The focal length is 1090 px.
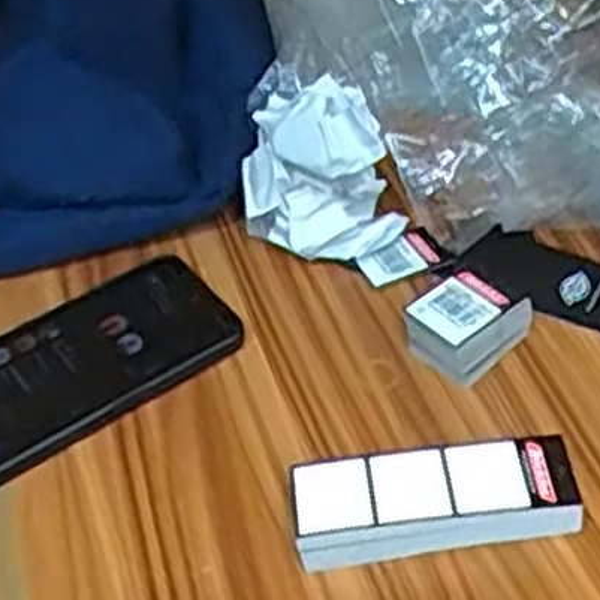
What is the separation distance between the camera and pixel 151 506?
19.32 inches

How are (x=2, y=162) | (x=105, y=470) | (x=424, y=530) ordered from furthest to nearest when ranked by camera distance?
(x=2, y=162)
(x=105, y=470)
(x=424, y=530)

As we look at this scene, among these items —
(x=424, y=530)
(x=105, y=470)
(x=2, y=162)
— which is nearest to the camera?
(x=424, y=530)

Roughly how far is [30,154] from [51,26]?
15.5cm

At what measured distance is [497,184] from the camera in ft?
1.763

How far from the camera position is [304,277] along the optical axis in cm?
59.6

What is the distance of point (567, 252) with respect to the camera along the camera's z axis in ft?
1.972

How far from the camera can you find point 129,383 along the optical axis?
54.2 centimetres

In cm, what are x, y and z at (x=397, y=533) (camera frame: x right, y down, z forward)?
(4.1, 9.8, 45.3)

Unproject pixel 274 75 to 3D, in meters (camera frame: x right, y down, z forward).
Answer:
(-0.014, -0.125, 0.614)

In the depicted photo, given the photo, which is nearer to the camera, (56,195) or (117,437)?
(117,437)

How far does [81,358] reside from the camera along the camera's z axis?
21.57 inches

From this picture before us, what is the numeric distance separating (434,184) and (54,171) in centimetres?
20.0

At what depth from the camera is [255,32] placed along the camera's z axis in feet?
2.535

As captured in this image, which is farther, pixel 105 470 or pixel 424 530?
pixel 105 470

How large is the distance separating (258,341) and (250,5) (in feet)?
1.008

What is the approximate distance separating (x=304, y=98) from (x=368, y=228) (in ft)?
0.287

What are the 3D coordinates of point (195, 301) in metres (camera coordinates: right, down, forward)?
(-0.053, 0.001, 0.564)

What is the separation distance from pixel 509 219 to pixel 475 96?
65mm

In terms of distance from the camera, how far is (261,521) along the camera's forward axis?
48.8 centimetres

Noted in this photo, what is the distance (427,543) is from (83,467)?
166 millimetres

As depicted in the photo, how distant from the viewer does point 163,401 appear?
53.6 cm
